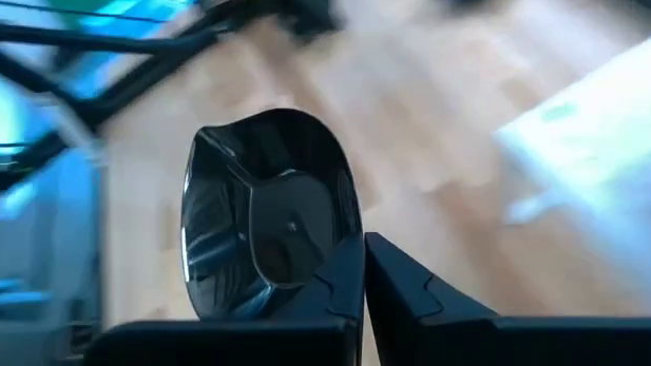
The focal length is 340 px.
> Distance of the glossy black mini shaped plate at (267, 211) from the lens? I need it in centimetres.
I'd estimate 15cm.
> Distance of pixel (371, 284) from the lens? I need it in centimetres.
I'd estimate 9cm.
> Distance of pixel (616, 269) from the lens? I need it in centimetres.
I'd estimate 26cm.
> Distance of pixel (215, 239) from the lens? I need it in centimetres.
I'd estimate 15cm.
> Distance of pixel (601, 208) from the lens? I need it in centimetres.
I'd estimate 15cm.
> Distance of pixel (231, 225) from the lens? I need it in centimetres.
I'd estimate 15cm.
